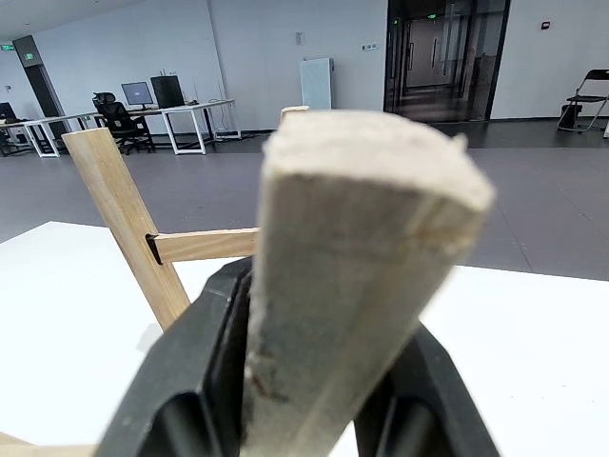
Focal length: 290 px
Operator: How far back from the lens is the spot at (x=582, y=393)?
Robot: 203 mm
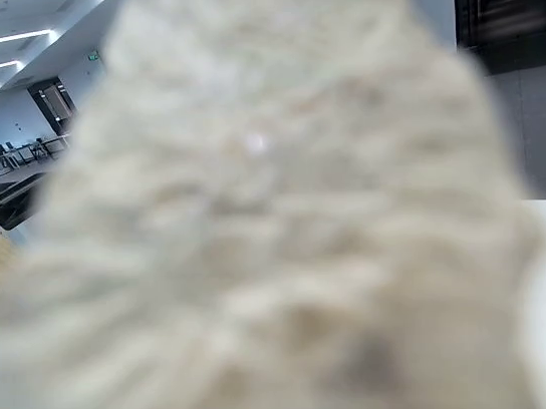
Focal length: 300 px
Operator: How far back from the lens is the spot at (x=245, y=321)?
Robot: 68 mm
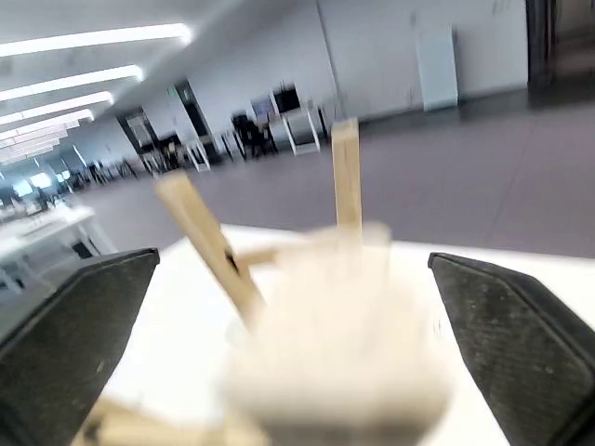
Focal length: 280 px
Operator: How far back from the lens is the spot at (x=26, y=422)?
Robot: 49 mm
